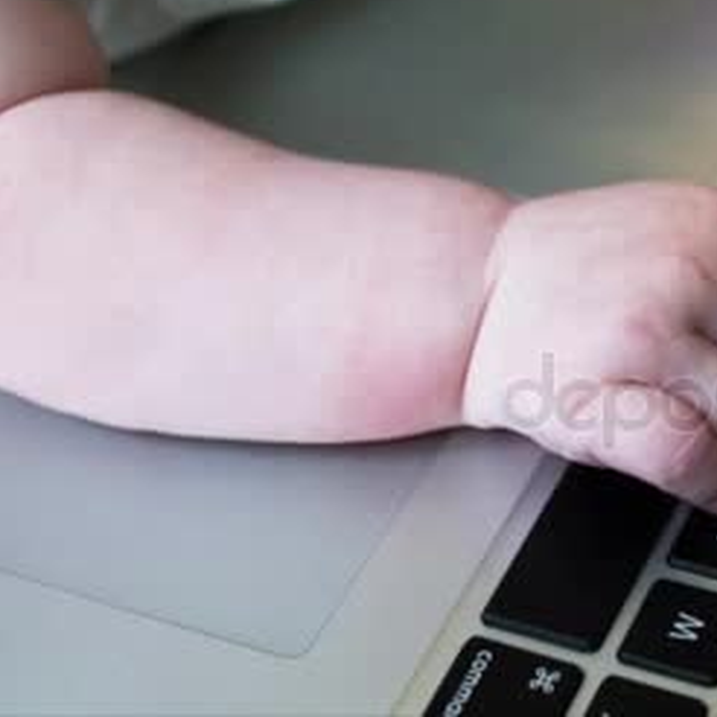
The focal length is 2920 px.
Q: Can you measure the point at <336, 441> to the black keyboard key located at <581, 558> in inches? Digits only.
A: 2.3
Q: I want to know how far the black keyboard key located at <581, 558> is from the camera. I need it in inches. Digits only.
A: 21.6
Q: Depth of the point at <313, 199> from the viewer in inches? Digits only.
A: 22.7
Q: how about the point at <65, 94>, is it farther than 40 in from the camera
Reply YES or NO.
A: NO
